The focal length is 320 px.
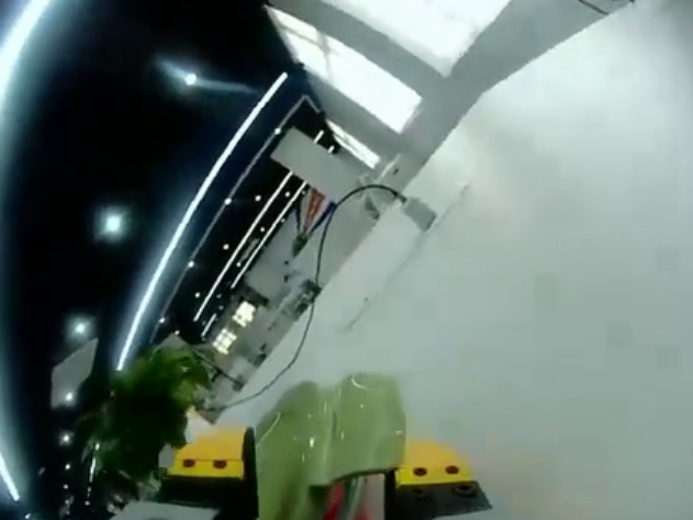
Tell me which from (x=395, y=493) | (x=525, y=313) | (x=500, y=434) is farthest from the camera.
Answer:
(x=525, y=313)

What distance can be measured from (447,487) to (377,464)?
0.91 inches

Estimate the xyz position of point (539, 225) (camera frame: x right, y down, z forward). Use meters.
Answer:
(0.149, -0.029, 0.215)

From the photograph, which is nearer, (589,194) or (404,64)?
(589,194)

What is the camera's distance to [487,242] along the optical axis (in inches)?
10.96

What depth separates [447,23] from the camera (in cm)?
127.7

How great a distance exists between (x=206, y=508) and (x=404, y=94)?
3.04 meters

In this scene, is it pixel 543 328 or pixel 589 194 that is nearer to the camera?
pixel 543 328

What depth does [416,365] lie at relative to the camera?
0.25 metres

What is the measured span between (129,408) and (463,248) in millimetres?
610

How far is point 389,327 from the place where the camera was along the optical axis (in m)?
0.36

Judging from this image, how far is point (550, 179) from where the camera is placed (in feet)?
0.78

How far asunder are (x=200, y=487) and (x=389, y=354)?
0.26m

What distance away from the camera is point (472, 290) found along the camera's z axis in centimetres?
24.8

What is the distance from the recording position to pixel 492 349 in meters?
0.18

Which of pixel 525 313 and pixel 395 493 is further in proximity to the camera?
pixel 525 313

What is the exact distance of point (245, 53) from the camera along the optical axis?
9.847ft

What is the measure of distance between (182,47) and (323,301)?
2869mm

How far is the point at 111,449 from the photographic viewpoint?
1.250 feet

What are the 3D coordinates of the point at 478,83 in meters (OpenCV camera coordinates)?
(0.800, -1.079, 1.610)

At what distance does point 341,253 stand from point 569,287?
1494mm

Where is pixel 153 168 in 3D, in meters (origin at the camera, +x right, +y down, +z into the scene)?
(-2.135, -1.069, 3.014)

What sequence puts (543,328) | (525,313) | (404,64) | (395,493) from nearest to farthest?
(395,493) < (543,328) < (525,313) < (404,64)
